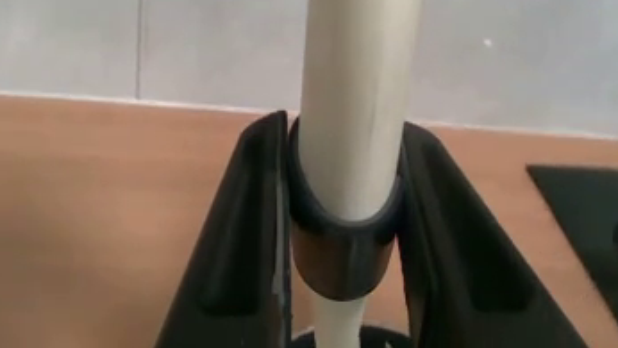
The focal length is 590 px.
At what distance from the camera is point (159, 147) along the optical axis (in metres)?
0.62

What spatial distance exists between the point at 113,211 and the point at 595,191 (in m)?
0.61

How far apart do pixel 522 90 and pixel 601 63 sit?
0.364ft

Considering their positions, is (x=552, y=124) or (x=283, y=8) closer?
(x=283, y=8)

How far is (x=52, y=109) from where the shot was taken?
0.62m

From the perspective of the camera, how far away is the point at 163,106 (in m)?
0.67

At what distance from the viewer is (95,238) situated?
51.8 cm

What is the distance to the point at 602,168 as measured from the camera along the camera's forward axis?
806 millimetres

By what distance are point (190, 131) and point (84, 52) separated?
148 mm

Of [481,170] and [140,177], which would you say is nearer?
[140,177]

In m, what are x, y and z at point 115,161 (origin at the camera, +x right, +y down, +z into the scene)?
(-0.200, -0.013, 0.589)

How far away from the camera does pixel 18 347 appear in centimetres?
43.1

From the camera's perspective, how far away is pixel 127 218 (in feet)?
1.78

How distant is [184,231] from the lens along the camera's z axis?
549mm

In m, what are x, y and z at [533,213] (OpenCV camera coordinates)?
(0.275, 0.048, 0.711)

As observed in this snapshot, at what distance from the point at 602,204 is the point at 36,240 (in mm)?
672

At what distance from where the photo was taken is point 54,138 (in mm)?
588

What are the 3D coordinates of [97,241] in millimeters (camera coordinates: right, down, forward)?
(-191, 61, 515)

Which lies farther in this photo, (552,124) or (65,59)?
(552,124)

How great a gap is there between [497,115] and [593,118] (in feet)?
0.55

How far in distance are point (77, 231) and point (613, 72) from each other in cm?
72.4
